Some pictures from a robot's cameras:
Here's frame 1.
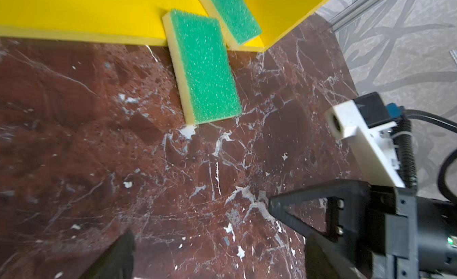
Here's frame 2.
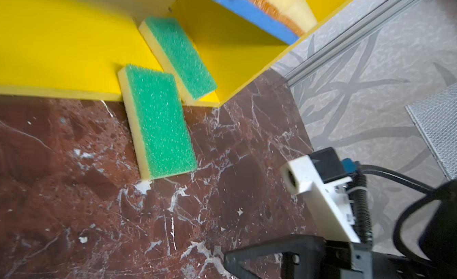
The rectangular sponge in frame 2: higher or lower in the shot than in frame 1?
lower
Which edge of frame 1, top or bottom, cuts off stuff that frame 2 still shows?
top
